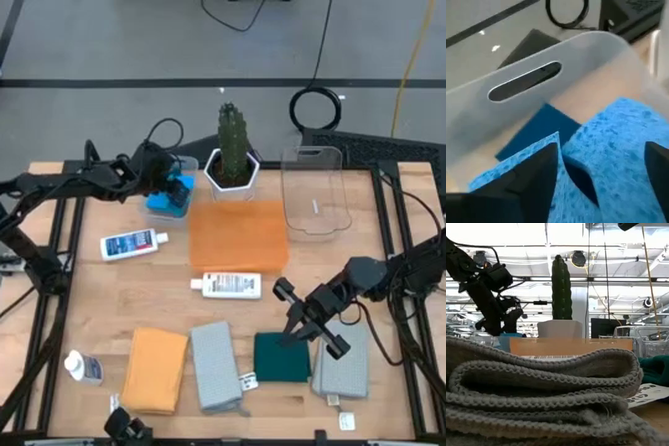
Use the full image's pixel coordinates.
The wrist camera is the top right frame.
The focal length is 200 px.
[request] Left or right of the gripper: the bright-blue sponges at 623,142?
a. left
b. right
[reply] b.
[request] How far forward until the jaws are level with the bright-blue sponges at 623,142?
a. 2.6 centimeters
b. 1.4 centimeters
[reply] b.
